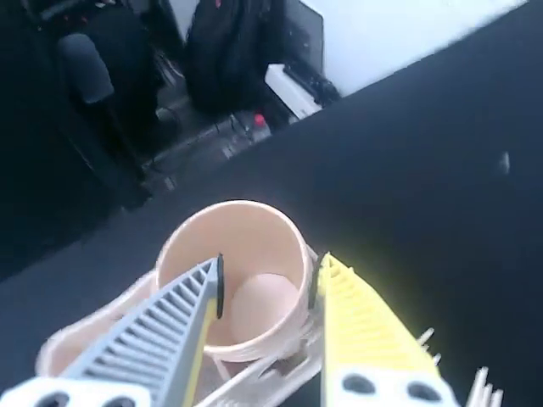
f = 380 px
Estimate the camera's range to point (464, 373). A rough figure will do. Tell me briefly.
It's about 0.31 m away.
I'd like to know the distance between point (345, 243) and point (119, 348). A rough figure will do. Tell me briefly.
I get 0.32 m.
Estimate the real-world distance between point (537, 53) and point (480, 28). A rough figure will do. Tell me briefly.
roughly 0.08 m
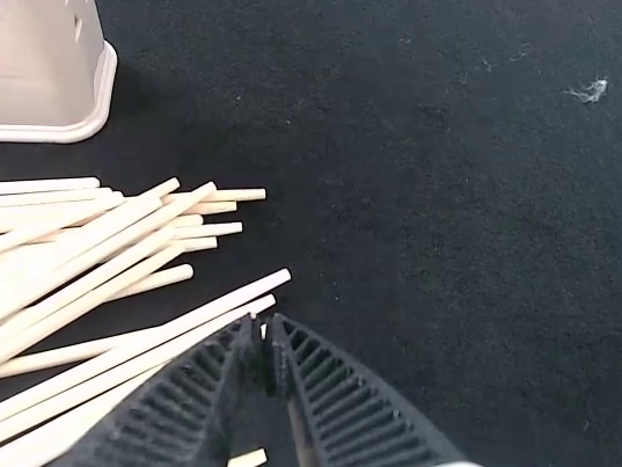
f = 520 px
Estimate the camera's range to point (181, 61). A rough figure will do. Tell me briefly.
It's about 0.27 m away.
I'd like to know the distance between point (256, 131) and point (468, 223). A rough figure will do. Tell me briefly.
I get 0.11 m.
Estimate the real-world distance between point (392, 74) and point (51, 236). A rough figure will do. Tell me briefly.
roughly 0.18 m
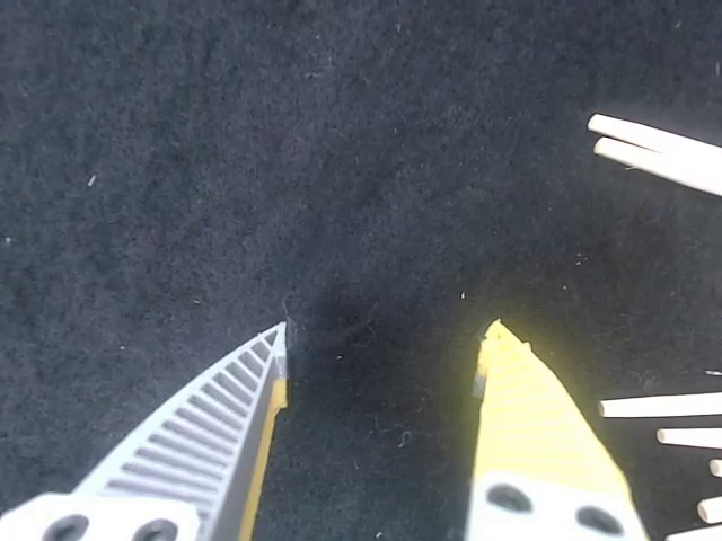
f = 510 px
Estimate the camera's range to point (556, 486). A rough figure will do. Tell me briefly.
It's about 0.08 m away.
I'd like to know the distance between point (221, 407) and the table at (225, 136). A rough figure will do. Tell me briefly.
I get 0.07 m.
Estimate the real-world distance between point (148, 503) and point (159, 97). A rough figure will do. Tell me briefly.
roughly 0.09 m
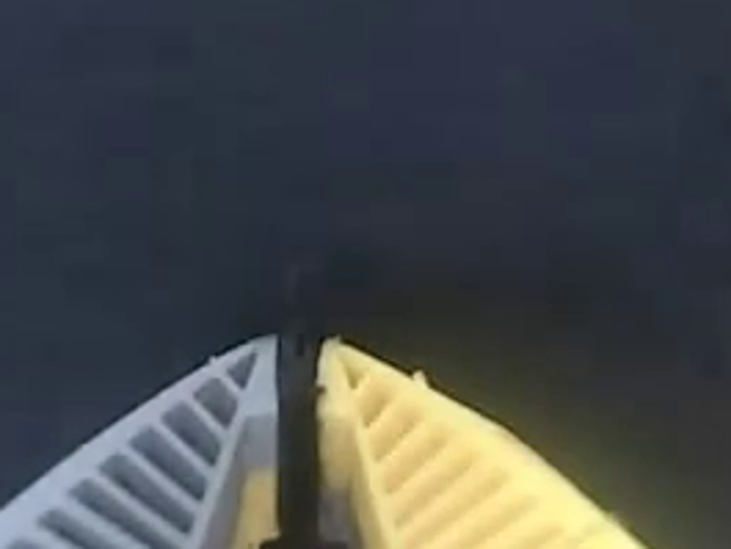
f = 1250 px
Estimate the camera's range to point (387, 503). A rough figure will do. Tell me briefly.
It's about 0.10 m away.
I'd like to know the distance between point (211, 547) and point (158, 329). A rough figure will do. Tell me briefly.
I get 0.05 m.
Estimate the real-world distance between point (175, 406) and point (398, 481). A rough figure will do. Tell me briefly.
roughly 0.02 m
